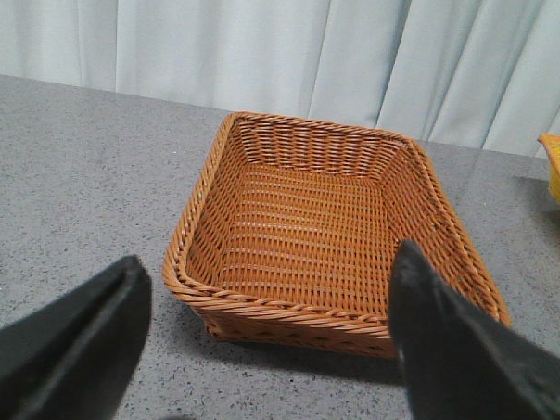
Operator: In this picture, how far from the camera is the spot at (x=209, y=302)?
Robot: 28.6 centimetres
Operator: How far apart are the spot at (x=209, y=302) and the spot at (x=428, y=19) in real space, point to point?
Robot: 56.6 centimetres
Operator: The spot at (x=158, y=235) or the spot at (x=233, y=399), farther from camera?
Robot: the spot at (x=158, y=235)
Operator: Depth of the spot at (x=316, y=407) from the viewer?
Robot: 31.2 centimetres
Operator: Give an estimate of the distance between the spot at (x=316, y=407) and the spot at (x=459, y=248).
Robot: 17.7 centimetres
Operator: How far is the spot at (x=168, y=139) from where the picture was taken?
Robot: 62.0 centimetres
Operator: camera to the spot at (x=459, y=248) distance pls
Robot: 38.6 centimetres
